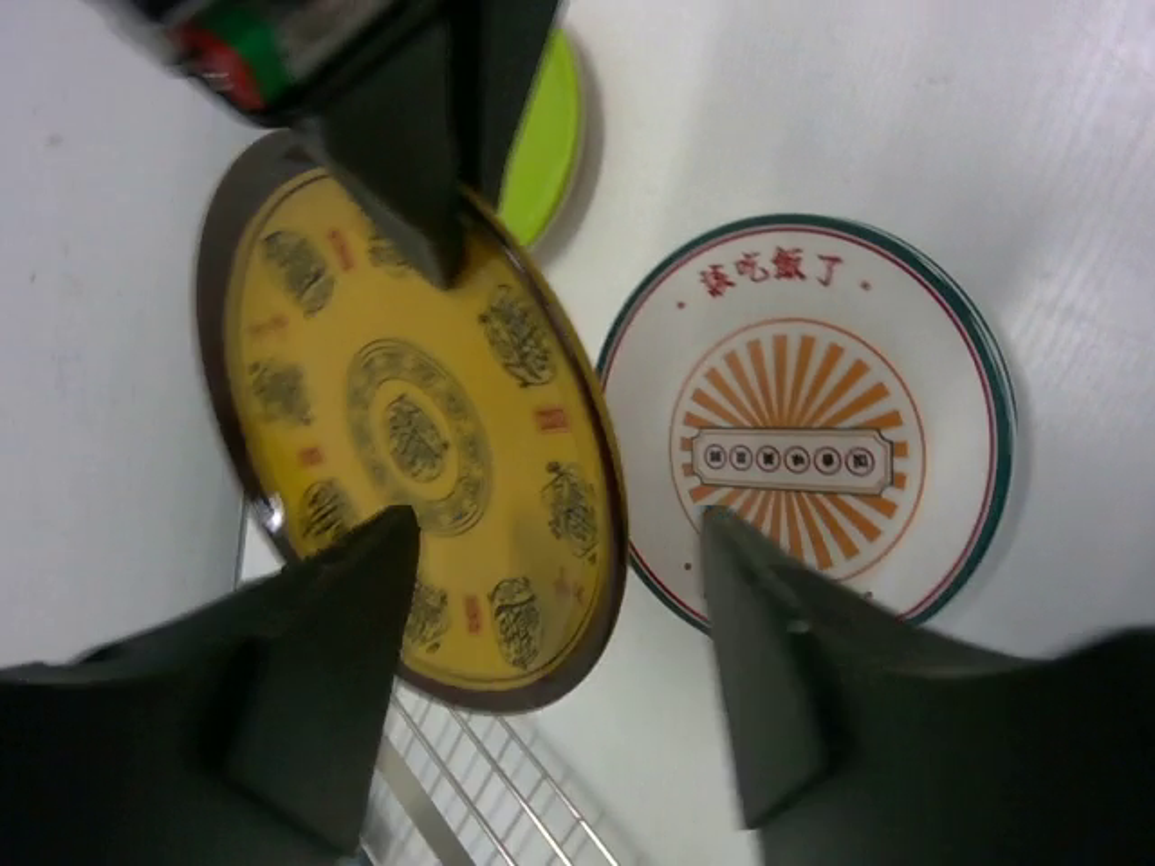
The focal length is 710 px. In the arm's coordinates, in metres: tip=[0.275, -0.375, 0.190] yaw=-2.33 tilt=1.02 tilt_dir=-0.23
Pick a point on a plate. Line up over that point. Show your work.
Plate: at (803, 379)
Spot straight below the gripper: (574, 516)
Offset right in the image ≈ -0.015 m (measured in the arm's xy plane; from this camera angle, the point appears right of the landing spot)
Offset up in the image ≈ 0.033 m
Image right, in the arm's axes = (cos(yaw), sin(yaw)) = (cos(-2.33), sin(-2.33)) = (-0.688, -0.725)
Image up, in the arm's axes = (-sin(yaw), cos(yaw)) = (0.725, -0.688)
Move = offset right · image right + offset up · image up = -0.015 · (-0.688, -0.725) + 0.033 · (0.725, -0.688) = (0.034, -0.012) m
Goal = tip + move = (0.275, -0.375) + (0.034, -0.012) = (0.309, -0.387) m
Length of the move = √(0.034² + (-0.012)²) = 0.036 m
Lined up already (within 0.02 m)? 0.036 ≥ 0.02, so no
